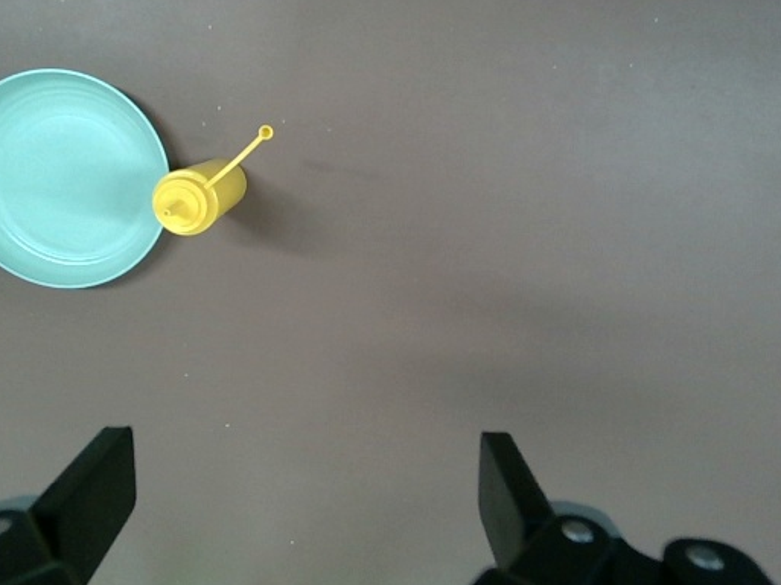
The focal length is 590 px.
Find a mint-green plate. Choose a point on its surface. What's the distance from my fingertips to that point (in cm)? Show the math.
Where the fingertips would meet: at (312, 444), depth ≈ 16.4 cm
Mint-green plate: at (58, 162), depth ≈ 54.4 cm
Forward = object depth - fingertip depth = 54.4 - 16.4 = 38.0 cm
Right of the fingertips ≈ -26.0 cm
Down from the fingertips ≈ -12.2 cm
Straight-line distance = sqrt(forward^2 + right^2 + down^2) = sqrt(38.0^2 + (-26.0)^2 + (-12.2)^2) = 47.6 cm
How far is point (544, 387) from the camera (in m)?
0.600
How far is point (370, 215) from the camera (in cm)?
56.4
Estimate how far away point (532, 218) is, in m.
0.568
